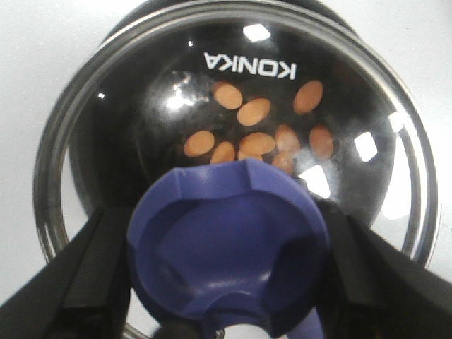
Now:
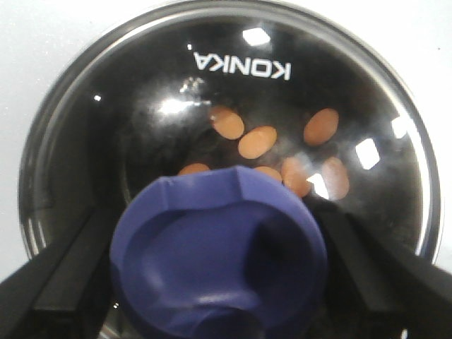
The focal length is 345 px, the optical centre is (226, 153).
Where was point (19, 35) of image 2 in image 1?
[57, 27]
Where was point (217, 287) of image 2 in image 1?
moved
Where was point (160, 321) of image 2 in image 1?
on the gripper
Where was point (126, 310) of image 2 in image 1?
on the gripper
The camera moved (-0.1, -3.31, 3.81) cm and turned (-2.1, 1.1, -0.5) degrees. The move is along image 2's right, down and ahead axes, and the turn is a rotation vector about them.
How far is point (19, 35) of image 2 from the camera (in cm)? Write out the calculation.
Match in image 1: (57, 27)
Lens distortion: small
Without the rotation = (57, 27) rotated by (2.1, -1.1, 0.5) degrees = (47, 10)
Parallax in x = 47 − 19 = 28 px
Pixels from centre = 47 − 226 = -179 px
Depth = (focal length × move right − pixels from centre × move ahead) / parallax = (345 × (-0.1) − (-179) × 3.81) / 28 = (-34.5 − (-681.99)) / 28 = 647.49 / 28 = 23.1 cm
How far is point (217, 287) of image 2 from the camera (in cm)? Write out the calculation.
Match in image 1: it moved, so can't triangulate
Depth ≈ 8.4 cm
